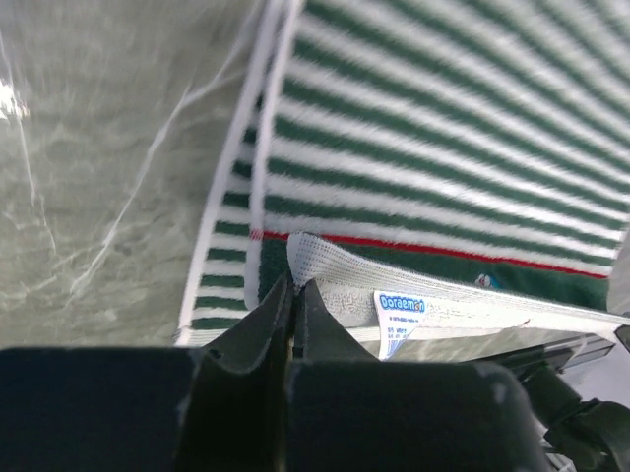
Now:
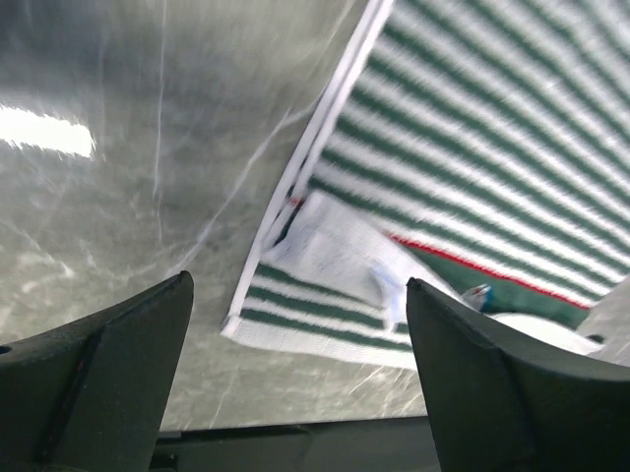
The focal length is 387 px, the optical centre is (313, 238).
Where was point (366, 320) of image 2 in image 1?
hidden
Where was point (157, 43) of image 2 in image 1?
out of view
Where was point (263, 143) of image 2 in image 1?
[162, 128]
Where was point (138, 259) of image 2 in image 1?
[32, 273]
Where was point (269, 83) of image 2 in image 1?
[156, 54]
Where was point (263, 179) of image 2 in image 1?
[170, 169]
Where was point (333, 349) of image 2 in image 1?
hidden
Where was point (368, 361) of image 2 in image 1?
hidden
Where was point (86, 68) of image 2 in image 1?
out of view
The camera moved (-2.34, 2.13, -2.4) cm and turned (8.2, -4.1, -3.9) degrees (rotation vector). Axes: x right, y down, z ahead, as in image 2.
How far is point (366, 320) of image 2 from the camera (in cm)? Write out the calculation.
Match in image 1: hidden, so can't triangulate
Estimated depth ≈ 27.5 cm
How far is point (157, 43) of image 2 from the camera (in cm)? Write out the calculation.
Match in image 1: out of view, so can't triangulate
Estimated depth ≈ 15.8 cm
